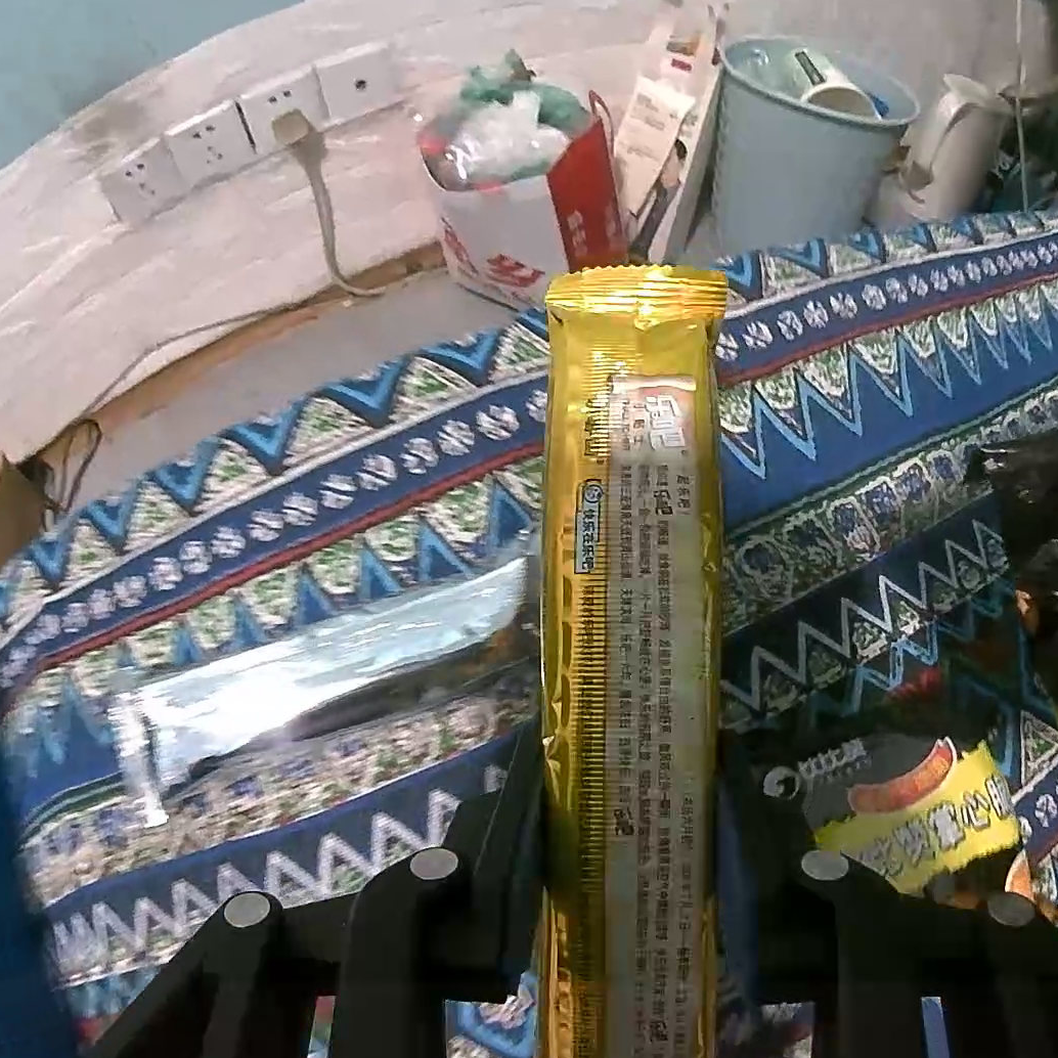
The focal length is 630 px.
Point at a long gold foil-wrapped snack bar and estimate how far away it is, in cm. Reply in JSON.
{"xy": [629, 519], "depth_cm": 10.7}
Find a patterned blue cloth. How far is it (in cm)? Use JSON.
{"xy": [869, 357], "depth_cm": 21.1}
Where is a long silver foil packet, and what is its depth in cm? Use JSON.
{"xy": [402, 653], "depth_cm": 16.3}
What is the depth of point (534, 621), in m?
0.170
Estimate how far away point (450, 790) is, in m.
0.159
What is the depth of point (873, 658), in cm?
18.5
